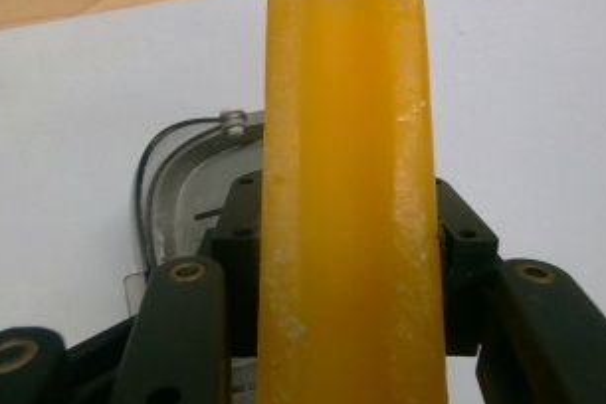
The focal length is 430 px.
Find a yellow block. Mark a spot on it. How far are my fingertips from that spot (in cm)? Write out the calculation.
Where the fingertips would meet: pixel (328, 197), depth ~ 10.8 cm
Yellow block: pixel (351, 393), depth ~ 7.2 cm
Ahead = object depth - fingertip depth = 7.2 - 10.8 = -3.6 cm
Right of the fingertips ~ 0.2 cm
Down from the fingertips ~ 3.4 cm
Total distance = sqrt(ahead**2 + right**2 + down**2) = sqrt((-3.6)**2 + 0.2**2 + 3.4**2) = 5.0 cm
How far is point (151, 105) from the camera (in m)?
0.21
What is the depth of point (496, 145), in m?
0.23
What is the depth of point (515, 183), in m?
0.23
